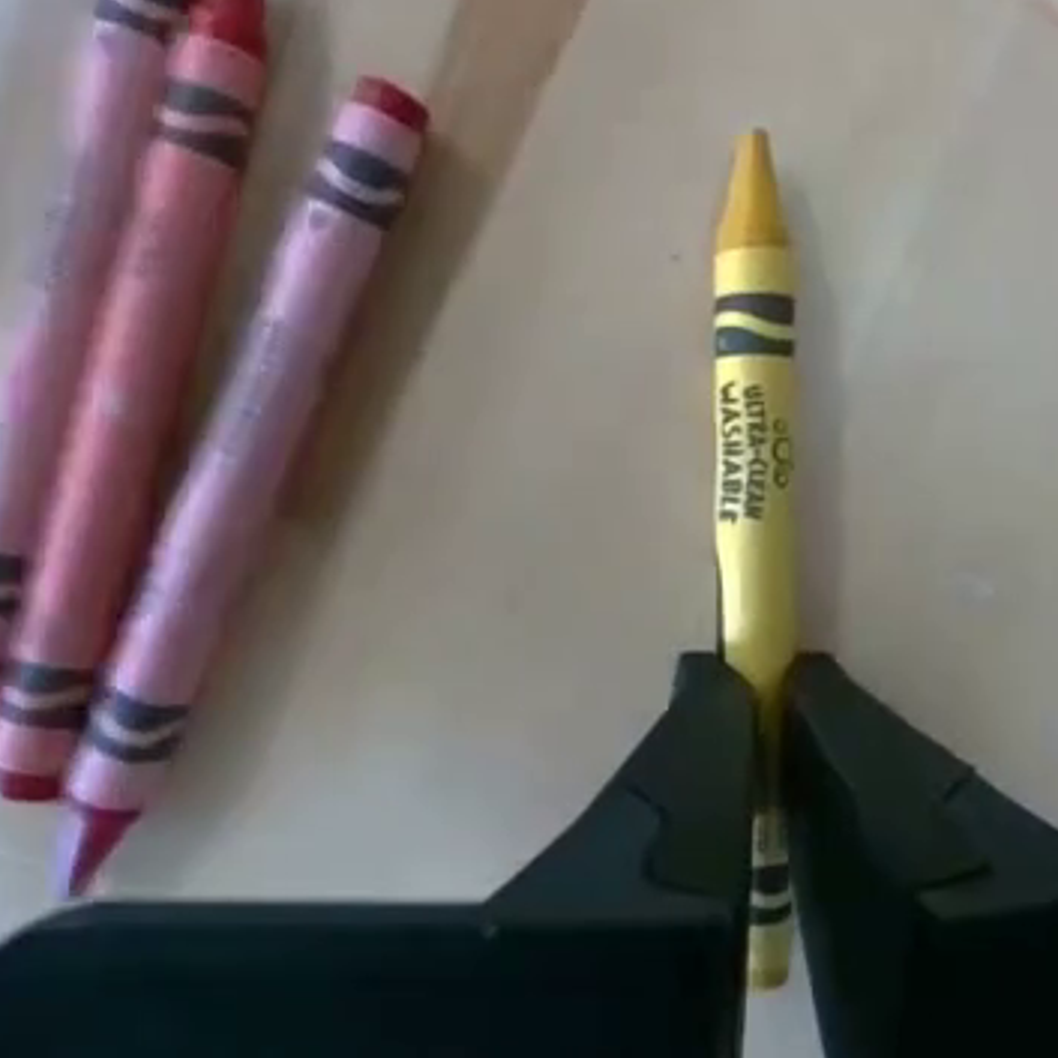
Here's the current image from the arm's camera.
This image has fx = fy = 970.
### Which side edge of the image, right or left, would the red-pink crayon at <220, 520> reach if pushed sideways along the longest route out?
right

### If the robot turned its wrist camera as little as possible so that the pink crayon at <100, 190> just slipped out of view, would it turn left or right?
right

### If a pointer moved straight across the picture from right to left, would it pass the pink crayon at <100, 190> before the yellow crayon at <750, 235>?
no

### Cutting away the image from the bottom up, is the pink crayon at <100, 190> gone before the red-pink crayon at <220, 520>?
no

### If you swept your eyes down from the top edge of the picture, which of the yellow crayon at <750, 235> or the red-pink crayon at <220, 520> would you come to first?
the yellow crayon

